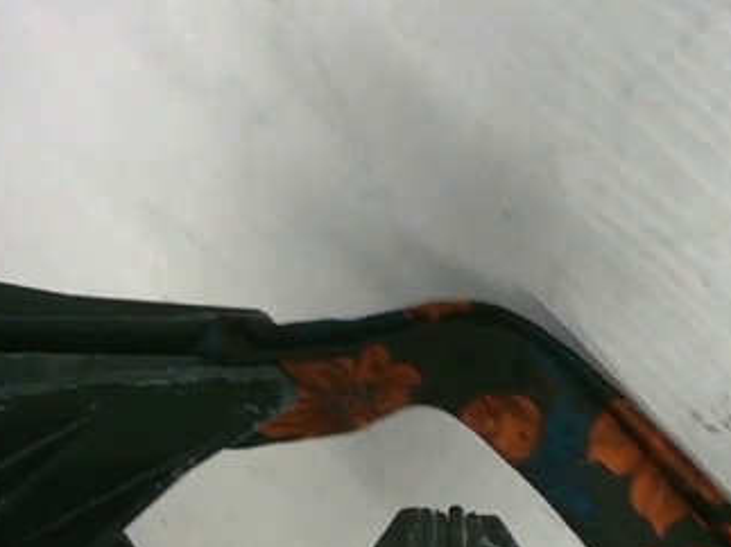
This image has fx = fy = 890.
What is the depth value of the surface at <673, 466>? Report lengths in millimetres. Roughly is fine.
201 millimetres
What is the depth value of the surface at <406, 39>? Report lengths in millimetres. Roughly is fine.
243 millimetres
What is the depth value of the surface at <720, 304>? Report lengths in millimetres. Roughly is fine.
190 millimetres
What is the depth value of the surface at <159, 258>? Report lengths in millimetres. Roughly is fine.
353 millimetres
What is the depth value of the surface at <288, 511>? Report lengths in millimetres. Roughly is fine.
325 millimetres
